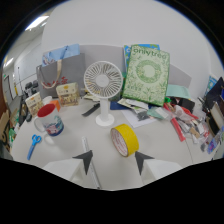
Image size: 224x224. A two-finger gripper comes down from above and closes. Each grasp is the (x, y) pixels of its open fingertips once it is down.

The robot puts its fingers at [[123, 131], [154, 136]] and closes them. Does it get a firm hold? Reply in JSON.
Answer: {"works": false, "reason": "finger_hits_object"}

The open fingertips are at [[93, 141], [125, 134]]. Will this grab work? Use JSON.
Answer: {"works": false, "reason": "finger_hits_object"}

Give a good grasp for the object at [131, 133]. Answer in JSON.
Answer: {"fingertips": [[108, 143], [139, 135]]}

